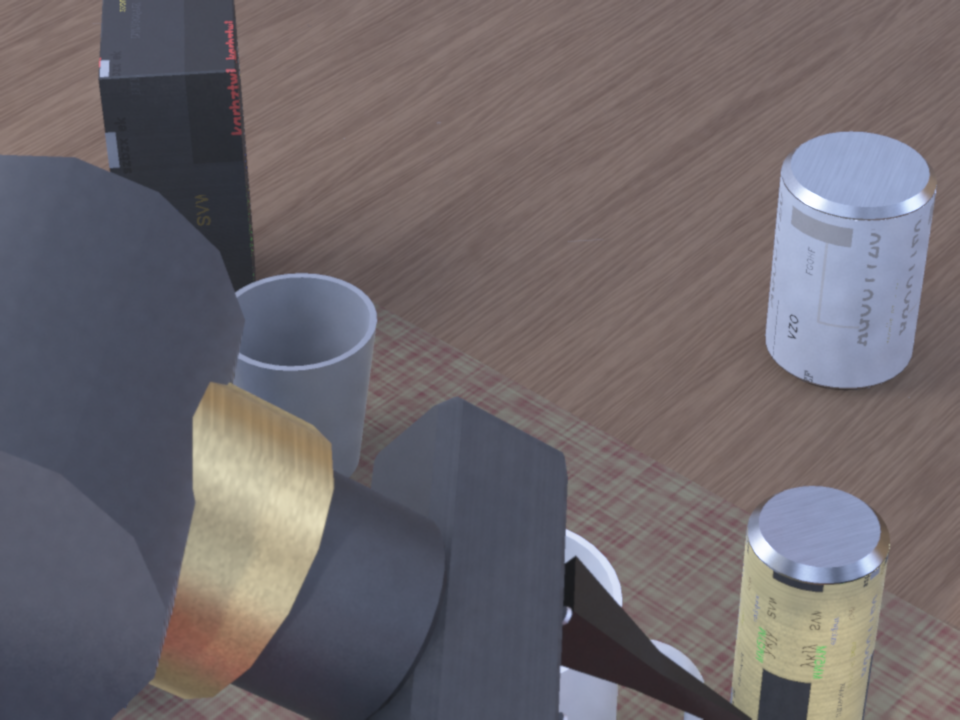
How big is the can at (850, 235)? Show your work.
Physical span ≈ 12.7 cm
Opposite edges: (829, 388), (865, 133)
Span in the image = √((865 − 829)² + (388 − 133)²) = 258 px
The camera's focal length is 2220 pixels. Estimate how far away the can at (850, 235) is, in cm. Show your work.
Distance = focal length × physical span ÷ span in the image = 2220 × 12.7 ÷ 258 = 109.3 cm
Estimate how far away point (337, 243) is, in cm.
121.0
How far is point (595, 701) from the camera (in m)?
0.835
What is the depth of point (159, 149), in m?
1.050
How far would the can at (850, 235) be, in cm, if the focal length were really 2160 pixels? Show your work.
Distance = focal length × physical span ÷ span in the image = 2160 × 12.7 ÷ 258 = 106.3 cm
